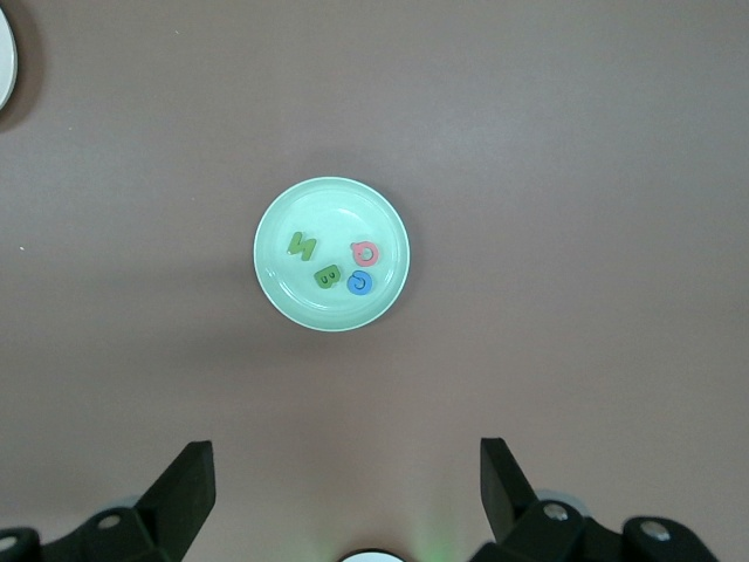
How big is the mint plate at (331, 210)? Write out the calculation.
Physical span ~ 19.9 cm
Edges: (253, 254), (410, 254)
Span in pixels = 410 - 253 = 157 px
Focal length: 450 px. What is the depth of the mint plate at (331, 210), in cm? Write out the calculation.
Distance from the camera = focal length * physical span / span in pixels = 450 * 19.9 / 157 = 57.0 cm
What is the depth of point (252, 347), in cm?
62.7
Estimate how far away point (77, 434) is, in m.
0.658
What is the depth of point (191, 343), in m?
0.627
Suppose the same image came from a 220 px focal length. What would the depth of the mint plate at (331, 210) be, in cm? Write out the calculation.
Distance from the camera = focal length * physical span / span in pixels = 220 * 19.9 / 157 = 27.9 cm
